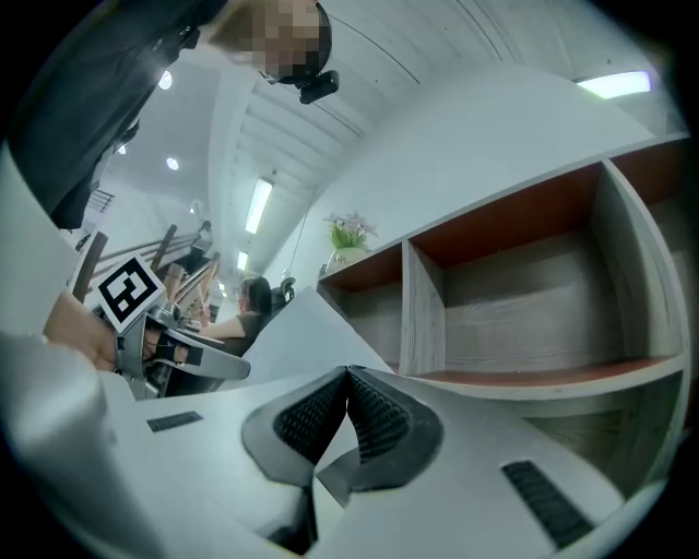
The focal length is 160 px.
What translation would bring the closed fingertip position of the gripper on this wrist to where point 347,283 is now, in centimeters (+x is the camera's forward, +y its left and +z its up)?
(37.2, 0.0, 4.9)

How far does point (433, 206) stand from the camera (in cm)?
40.2

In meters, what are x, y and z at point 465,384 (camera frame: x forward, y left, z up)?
(0.130, -0.117, -0.104)

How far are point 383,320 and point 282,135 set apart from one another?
2.104m

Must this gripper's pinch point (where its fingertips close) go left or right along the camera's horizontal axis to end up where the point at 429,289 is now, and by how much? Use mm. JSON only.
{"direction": "right", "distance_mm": 145}

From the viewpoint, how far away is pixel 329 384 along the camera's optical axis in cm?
8.6

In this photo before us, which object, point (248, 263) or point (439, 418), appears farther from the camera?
point (248, 263)

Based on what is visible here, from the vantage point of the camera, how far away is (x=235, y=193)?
2.076m

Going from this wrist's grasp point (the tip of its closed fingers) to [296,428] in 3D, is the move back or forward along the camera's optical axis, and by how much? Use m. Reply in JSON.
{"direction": "back", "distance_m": 0.048}

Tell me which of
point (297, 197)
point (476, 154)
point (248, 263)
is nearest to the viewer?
point (476, 154)

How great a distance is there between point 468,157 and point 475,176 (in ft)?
0.300

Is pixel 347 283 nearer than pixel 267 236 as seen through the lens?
Yes

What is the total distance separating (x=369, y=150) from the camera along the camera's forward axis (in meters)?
0.968

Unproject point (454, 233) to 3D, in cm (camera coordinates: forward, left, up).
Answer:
(22.3, -16.0, 7.5)

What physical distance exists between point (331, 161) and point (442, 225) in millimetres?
1985

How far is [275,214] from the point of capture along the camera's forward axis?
2.463 m

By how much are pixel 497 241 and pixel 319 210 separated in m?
1.387

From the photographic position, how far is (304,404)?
6.5 cm

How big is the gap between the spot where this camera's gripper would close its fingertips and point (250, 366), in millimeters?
143

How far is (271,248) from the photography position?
3.237 meters

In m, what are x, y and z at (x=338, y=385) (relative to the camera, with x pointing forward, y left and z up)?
(0.095, 0.008, -0.066)

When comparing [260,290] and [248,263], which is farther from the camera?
[248,263]

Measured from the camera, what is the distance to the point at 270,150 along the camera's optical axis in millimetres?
1514

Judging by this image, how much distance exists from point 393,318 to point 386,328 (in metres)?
0.033

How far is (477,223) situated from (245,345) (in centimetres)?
84.6

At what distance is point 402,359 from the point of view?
199mm

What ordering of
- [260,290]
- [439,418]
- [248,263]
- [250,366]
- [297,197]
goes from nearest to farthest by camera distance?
1. [439,418]
2. [250,366]
3. [260,290]
4. [297,197]
5. [248,263]
